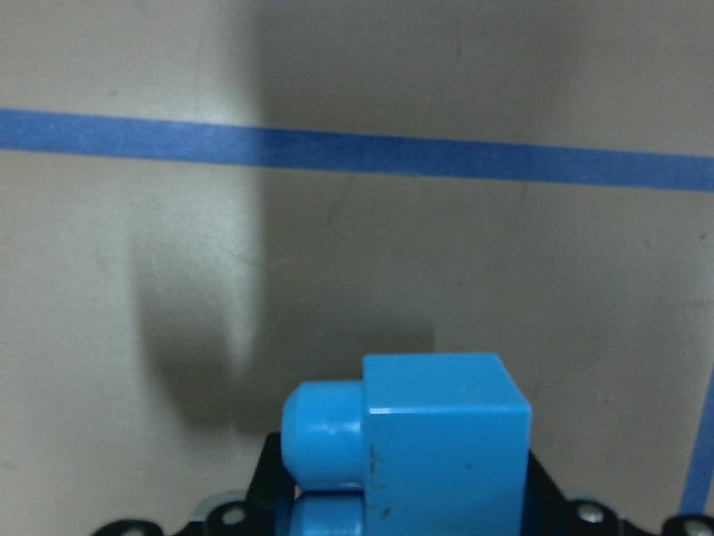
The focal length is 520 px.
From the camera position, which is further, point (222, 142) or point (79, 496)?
point (79, 496)

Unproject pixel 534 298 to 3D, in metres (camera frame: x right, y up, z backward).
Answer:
(0.052, -0.009, -0.155)

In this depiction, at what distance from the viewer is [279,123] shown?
13.5 cm

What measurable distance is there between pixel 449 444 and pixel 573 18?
0.373ft

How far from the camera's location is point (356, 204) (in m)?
0.142

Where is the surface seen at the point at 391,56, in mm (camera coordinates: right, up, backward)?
(8, 55, -134)

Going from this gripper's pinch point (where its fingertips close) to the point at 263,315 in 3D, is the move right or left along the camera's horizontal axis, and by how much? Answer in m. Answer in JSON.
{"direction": "left", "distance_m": 0.040}

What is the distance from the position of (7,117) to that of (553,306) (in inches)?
6.16

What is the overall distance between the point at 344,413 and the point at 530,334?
6.5 centimetres

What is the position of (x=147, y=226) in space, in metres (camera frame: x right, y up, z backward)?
(-0.056, 0.012, -0.138)

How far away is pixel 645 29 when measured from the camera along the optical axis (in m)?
0.139

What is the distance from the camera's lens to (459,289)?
152 millimetres

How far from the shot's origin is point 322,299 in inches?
5.83

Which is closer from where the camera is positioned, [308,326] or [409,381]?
[409,381]

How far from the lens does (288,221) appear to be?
5.57 inches

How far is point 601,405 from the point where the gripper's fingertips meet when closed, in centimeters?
6.7

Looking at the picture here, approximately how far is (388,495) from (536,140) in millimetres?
100

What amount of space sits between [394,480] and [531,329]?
2.57 inches

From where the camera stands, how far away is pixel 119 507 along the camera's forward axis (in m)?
0.158

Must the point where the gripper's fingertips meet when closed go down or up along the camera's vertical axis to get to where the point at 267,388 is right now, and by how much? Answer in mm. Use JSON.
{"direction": "up", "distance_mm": 23}

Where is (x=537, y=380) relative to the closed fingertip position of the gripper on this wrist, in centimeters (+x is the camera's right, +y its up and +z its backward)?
(4.3, 2.3, -0.1)

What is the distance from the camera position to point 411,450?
0.119m

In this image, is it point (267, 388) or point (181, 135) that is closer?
point (181, 135)

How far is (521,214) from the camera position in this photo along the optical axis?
0.148 metres

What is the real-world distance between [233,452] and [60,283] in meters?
0.069
